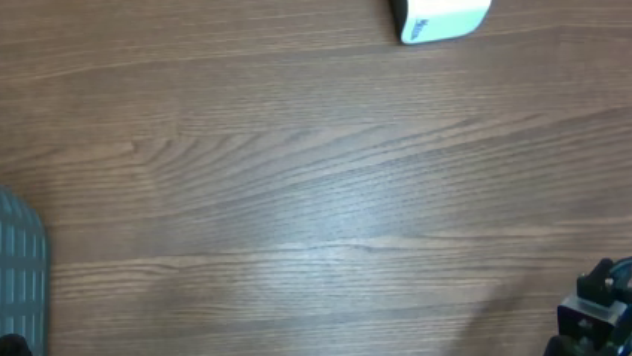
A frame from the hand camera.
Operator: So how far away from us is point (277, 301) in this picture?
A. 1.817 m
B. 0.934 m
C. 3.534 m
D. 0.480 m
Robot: D
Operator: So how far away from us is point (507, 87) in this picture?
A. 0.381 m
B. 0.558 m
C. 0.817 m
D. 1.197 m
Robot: B
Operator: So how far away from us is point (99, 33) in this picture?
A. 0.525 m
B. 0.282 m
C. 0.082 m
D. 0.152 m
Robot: A
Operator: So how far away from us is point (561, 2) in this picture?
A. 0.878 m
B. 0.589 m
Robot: B
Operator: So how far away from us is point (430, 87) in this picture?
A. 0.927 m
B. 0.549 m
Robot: B
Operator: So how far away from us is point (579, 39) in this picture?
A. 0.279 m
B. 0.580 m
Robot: B
